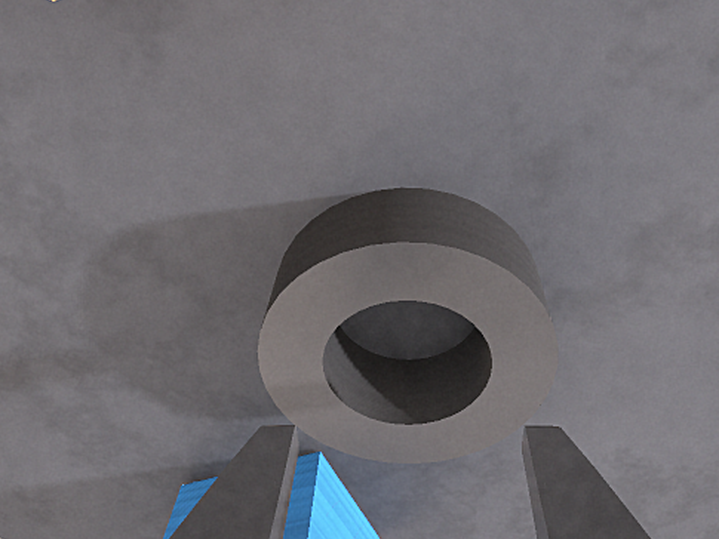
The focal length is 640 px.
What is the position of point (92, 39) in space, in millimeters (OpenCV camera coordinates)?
(-45, -39, 108)

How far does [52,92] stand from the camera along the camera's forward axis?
114 millimetres

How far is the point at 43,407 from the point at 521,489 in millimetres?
123

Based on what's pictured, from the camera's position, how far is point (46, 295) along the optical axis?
0.464 feet

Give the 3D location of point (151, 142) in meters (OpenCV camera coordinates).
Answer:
(-0.038, -0.023, 0.119)

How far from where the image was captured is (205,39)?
0.11 meters

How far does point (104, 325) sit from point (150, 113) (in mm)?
54

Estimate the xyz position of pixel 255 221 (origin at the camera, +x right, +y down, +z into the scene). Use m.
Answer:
(-0.020, -0.010, 0.127)

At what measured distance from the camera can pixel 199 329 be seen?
0.14 m

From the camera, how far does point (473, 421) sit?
0.13m

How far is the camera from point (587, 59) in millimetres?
104

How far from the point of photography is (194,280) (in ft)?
0.45

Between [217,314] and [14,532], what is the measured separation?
4.35 inches

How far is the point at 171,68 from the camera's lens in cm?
11.0

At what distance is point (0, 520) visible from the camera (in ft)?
0.63
